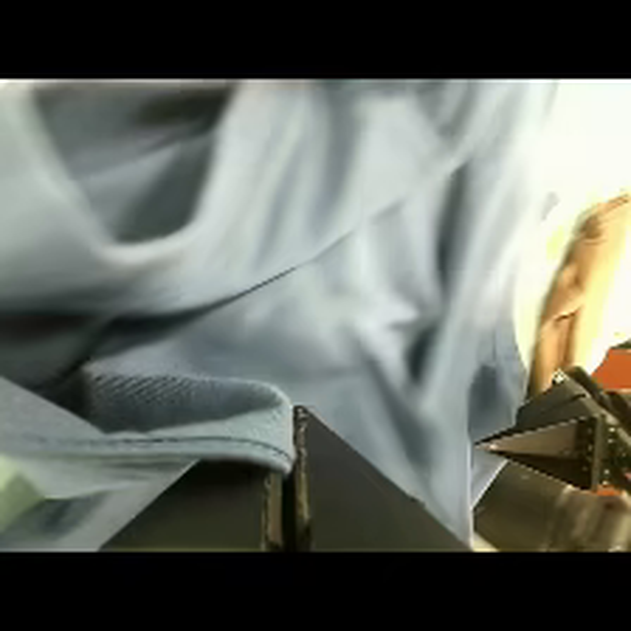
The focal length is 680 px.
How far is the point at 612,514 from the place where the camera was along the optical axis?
591mm

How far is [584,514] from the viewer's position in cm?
59.7

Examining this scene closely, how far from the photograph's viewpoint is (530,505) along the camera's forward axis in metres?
0.614

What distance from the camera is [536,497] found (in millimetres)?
617

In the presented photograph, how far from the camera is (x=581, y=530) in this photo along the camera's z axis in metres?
0.589

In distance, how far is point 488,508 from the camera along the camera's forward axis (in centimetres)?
63.0

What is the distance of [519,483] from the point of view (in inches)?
24.87

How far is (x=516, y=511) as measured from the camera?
0.617 metres
